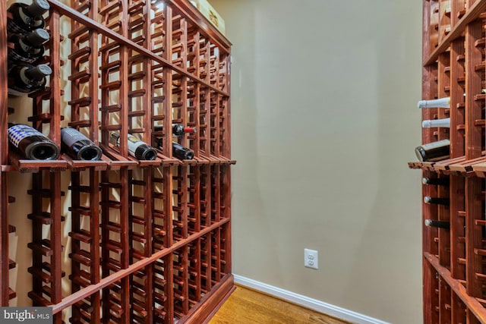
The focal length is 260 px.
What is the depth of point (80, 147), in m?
0.673
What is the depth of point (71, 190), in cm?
86.4
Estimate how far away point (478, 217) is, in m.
0.646
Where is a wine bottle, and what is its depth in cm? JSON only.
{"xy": [32, 143], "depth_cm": 57.6}
